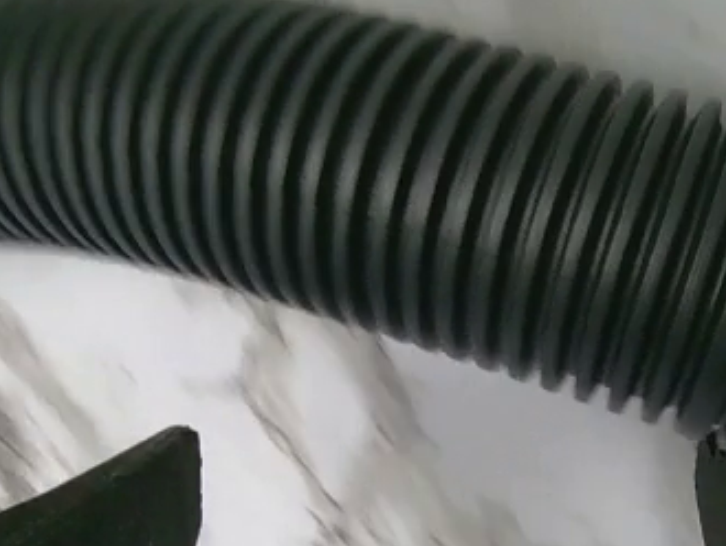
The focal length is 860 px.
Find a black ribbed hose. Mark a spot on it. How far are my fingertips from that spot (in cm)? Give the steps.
Where the fingertips would meet: at (450, 454), depth ≈ 14.9 cm
Black ribbed hose: at (498, 208), depth ≈ 11.0 cm
Ahead = object depth − fingertip depth = 11.0 − 14.9 = -3.9 cm
Right of the fingertips ≈ 0.8 cm
Down from the fingertips ≈ -3.6 cm
Distance = √(ahead² + right² + down²) = √((-3.9)² + 0.8² + (-3.6)²) = 5.4 cm
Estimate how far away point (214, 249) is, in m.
0.13
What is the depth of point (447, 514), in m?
0.21
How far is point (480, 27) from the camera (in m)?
0.14
